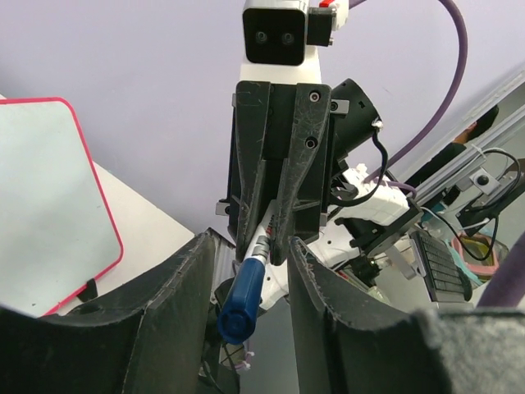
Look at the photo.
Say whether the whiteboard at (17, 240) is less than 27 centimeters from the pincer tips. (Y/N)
N.
